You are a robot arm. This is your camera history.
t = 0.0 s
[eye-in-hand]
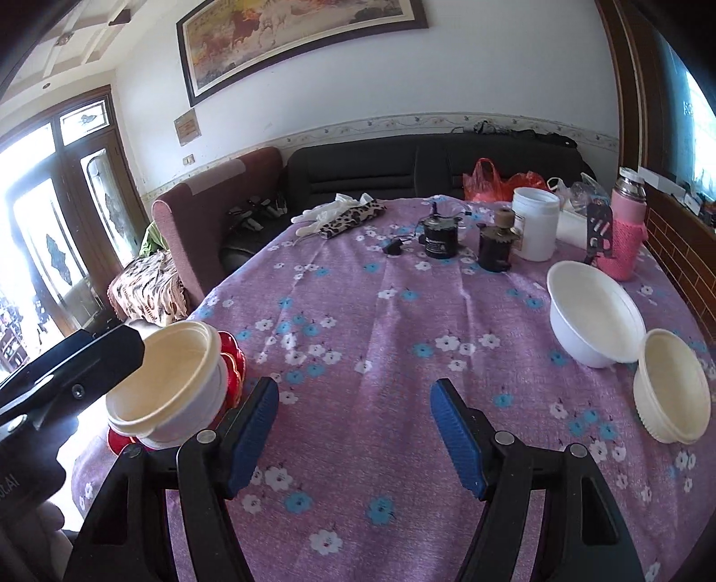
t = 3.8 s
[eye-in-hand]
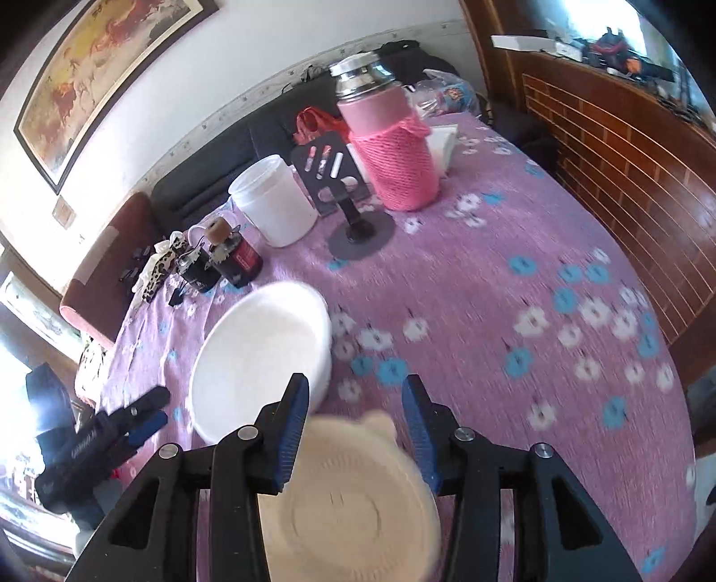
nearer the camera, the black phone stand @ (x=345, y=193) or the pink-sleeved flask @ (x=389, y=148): The pink-sleeved flask.
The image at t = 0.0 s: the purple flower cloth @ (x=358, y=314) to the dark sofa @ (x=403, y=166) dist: 127 cm.
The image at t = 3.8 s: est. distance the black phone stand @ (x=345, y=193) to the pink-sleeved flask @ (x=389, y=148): 7 cm.
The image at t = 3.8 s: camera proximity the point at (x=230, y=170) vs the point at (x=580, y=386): The point at (x=580, y=386).
